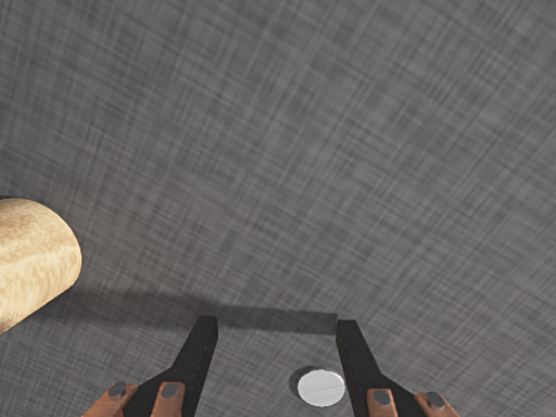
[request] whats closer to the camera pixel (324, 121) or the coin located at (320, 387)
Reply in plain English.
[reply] Pixel (324, 121) is closest.
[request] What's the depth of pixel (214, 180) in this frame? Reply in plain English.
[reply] Somewhere near 10.1 centimetres.
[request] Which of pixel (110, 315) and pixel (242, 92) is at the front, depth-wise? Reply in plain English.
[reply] Pixel (242, 92) is closest.
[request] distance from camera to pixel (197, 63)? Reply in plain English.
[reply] The camera is 9.0 centimetres from pixel (197, 63).
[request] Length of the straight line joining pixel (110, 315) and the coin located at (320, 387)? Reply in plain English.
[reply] It's about 10.2 centimetres.
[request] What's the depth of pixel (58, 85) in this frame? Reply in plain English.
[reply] It's 9.5 centimetres away.
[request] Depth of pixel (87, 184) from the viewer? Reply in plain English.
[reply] About 10.4 centimetres.
